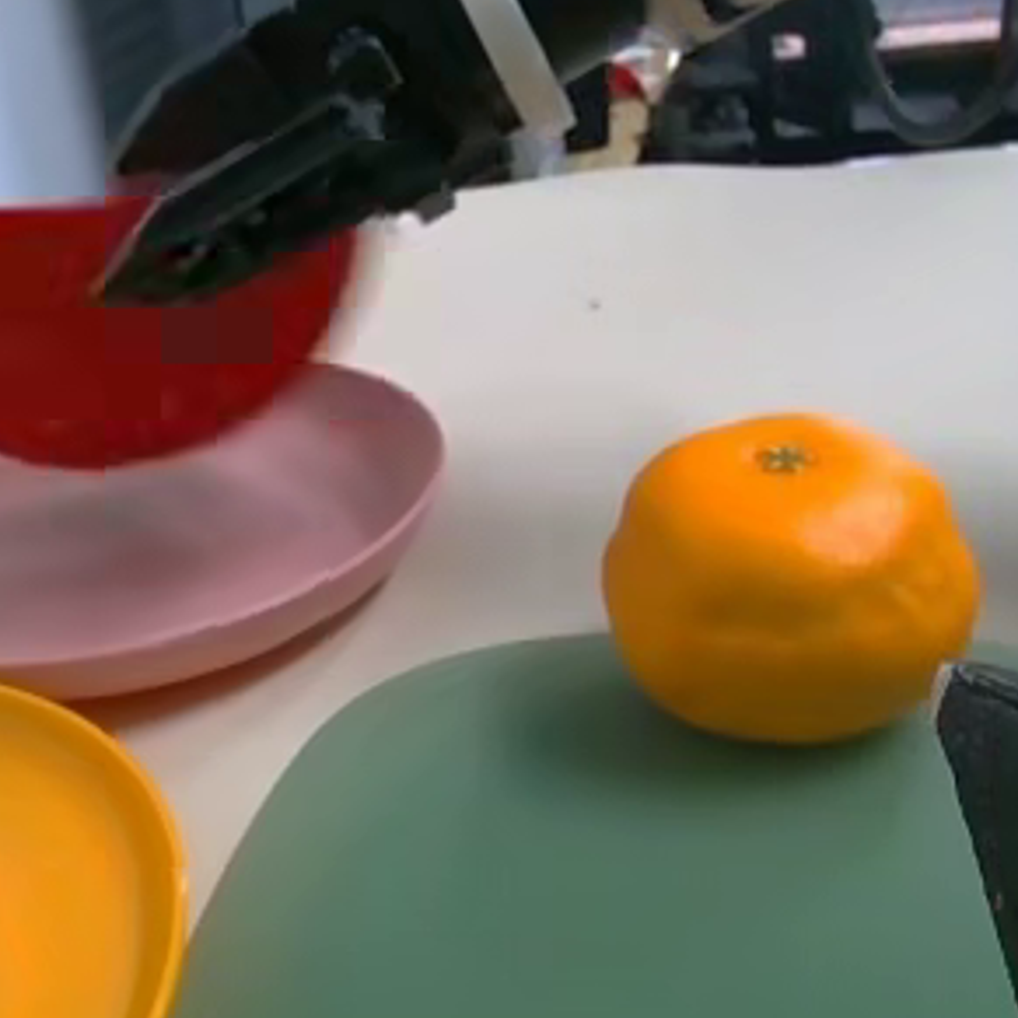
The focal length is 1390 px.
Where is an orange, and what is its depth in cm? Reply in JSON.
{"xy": [792, 585], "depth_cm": 26.5}
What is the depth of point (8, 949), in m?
0.273
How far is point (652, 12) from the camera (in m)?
0.302
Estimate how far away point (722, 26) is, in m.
0.307
